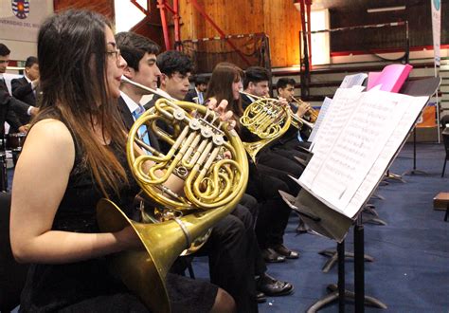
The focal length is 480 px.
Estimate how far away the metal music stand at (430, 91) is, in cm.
163.4
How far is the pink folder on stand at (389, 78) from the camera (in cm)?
179.8
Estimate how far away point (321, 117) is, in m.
3.566
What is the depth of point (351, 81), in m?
3.082
